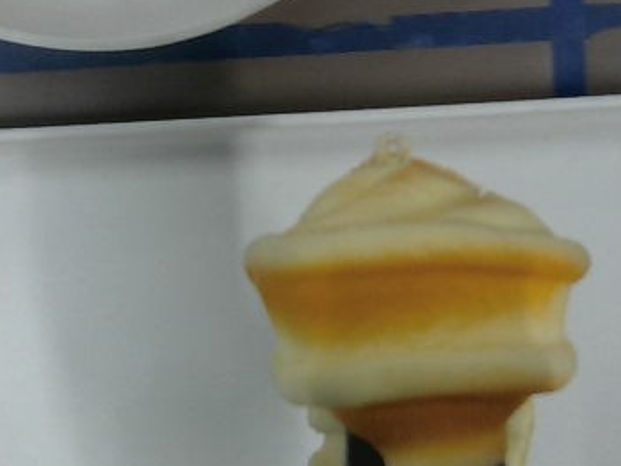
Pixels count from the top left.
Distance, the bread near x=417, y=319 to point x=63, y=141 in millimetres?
152 mm
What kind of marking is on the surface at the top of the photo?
There are blue stripes that look like tape, with one crossing another.
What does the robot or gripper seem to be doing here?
It seems to be picking up or placing an item shaped like an ice cream cone over a white tray.
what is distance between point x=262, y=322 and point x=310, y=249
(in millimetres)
127 mm
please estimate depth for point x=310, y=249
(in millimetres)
141 mm
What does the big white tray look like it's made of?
It looks like it's made of smooth plastic.
